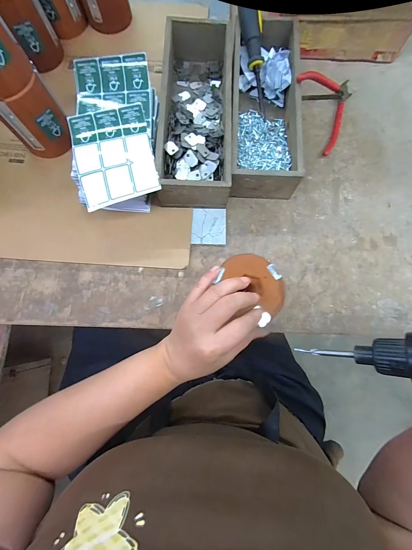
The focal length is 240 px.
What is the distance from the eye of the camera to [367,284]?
366 mm

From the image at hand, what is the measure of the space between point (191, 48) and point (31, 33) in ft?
0.823

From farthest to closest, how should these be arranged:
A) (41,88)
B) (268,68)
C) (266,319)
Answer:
1. (268,68)
2. (41,88)
3. (266,319)

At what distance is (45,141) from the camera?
14.36 inches

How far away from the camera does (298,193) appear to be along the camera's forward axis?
396 millimetres

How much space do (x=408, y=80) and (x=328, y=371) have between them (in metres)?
0.875

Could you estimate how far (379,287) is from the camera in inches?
14.35

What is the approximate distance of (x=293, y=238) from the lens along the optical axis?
0.380 metres

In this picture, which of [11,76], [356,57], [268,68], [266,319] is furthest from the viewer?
[356,57]

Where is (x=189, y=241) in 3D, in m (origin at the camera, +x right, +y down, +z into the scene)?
(-0.025, -0.050, 0.367)

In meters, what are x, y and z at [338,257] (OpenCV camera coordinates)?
(0.203, -0.027, 0.375)

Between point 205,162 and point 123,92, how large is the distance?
15.7cm

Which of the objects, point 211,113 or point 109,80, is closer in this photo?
point 109,80

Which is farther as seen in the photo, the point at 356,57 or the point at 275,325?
the point at 356,57

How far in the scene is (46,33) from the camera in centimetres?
39.8

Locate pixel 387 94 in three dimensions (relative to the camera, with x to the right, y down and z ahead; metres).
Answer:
(0.327, -0.325, 0.440)

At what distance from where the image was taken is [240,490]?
0.169 meters

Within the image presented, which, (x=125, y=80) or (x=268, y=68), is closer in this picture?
(x=125, y=80)

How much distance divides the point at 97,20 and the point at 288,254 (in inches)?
20.93

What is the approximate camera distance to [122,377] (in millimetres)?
257

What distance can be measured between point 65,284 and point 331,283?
1.303 ft

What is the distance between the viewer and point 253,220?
0.387 metres

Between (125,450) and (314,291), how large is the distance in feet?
0.994
